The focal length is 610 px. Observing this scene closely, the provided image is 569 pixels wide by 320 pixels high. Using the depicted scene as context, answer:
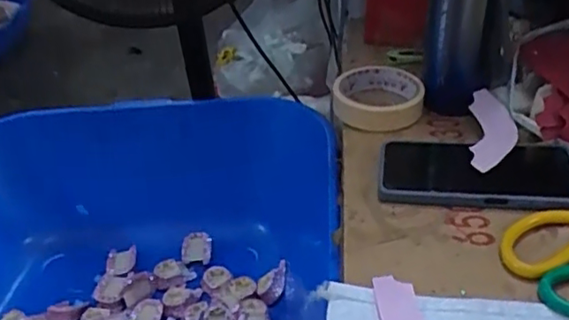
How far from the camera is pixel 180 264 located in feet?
2.609

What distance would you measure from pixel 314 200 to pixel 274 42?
1.898ft

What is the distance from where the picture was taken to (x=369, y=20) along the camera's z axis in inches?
30.04

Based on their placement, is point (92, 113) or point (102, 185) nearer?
point (92, 113)

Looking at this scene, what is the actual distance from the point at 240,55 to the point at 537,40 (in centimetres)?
90.4

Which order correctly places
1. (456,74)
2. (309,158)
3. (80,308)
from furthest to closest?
1. (309,158)
2. (80,308)
3. (456,74)

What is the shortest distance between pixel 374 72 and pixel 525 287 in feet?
0.983

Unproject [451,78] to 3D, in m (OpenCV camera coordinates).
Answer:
(0.165, -0.081, 0.600)

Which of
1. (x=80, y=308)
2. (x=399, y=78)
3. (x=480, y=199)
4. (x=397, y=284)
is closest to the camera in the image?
(x=397, y=284)

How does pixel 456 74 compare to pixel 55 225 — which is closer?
pixel 456 74

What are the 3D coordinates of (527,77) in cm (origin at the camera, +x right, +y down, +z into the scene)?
(23.5, -8.0, 58.9)

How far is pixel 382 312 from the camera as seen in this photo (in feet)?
1.361

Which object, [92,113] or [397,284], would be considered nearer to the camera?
[397,284]

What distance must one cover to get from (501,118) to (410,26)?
283mm

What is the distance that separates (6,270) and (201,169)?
31.5 cm

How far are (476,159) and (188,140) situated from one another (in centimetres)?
47.2

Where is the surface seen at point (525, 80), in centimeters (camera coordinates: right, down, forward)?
(23.3, -7.7, 58.8)

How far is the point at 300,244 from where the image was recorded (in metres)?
0.785

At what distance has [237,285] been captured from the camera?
74.6 centimetres

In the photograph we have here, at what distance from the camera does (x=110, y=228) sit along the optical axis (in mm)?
868

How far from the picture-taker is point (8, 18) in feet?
7.944

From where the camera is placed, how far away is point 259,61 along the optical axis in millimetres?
1303

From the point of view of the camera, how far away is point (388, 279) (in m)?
0.437
